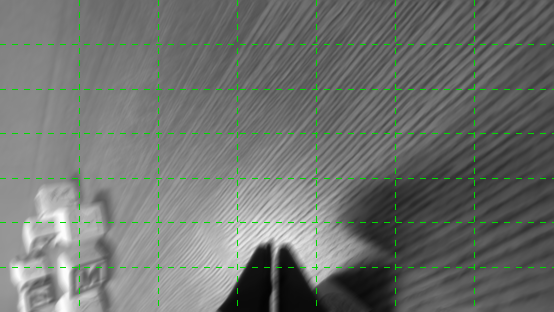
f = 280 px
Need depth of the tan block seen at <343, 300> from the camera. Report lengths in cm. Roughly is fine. Roughly 10 cm.
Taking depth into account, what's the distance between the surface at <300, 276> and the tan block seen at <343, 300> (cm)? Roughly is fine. Around 5 cm.
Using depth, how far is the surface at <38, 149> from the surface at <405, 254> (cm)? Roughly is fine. Close to 49 cm.
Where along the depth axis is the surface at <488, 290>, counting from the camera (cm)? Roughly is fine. Somewhere near 8 cm.
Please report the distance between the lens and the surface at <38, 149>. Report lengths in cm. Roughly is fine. Approximately 40 cm.
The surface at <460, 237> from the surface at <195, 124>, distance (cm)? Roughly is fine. Around 14 cm.
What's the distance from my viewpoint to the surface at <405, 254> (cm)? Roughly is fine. It's 10 cm away.
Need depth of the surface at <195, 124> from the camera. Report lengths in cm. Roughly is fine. It's about 16 cm away.
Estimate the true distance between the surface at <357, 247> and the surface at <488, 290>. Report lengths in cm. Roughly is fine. They're about 4 cm apart.
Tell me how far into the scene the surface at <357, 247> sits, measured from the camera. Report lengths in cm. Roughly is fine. It's 11 cm away.
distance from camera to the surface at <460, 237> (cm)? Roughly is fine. I'd say 8 cm.
